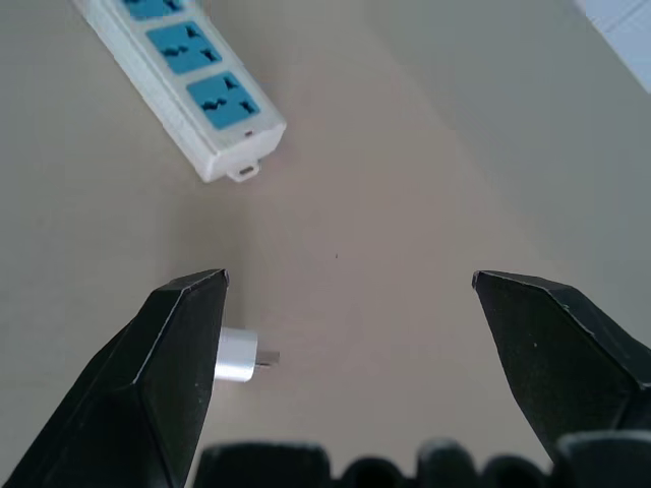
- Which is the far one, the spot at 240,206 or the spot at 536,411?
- The spot at 240,206
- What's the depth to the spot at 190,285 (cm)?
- 8.1 cm
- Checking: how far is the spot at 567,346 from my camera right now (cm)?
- 6.9 cm
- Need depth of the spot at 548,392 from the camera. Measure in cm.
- 7.3 cm
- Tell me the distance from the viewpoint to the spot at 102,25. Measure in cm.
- 24.4 cm
